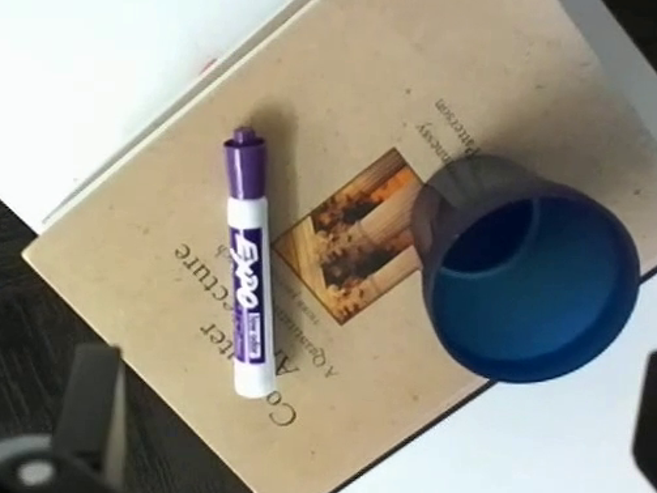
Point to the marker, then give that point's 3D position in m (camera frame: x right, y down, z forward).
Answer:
[250,280], at (-0.034, 0.015, 0.412)

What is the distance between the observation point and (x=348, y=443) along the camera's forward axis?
1.529 ft

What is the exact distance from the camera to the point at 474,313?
1.343 ft

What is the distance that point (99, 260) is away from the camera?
0.42 metres

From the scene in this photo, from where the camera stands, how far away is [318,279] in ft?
1.43

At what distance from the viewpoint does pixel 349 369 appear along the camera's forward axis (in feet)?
1.48

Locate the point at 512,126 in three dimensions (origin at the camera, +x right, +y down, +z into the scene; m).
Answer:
(0.076, -0.051, 0.422)

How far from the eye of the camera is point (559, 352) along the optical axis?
0.38 m

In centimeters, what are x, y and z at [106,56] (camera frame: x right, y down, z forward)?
(-11.4, -9.7, 48.5)

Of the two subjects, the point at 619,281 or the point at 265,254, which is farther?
the point at 265,254

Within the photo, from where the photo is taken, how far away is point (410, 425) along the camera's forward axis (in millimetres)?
467

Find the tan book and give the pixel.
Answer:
(367,83)

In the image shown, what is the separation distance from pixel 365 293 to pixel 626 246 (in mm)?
124

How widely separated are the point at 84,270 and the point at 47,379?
33.79 inches

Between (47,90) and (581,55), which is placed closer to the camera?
(581,55)

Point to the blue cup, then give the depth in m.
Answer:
[530,300], 0.413 m

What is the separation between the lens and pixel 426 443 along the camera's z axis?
58.5 cm

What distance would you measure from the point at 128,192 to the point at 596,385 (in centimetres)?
31.7

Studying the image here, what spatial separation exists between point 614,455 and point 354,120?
311mm

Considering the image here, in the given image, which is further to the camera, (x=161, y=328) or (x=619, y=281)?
(x=161, y=328)
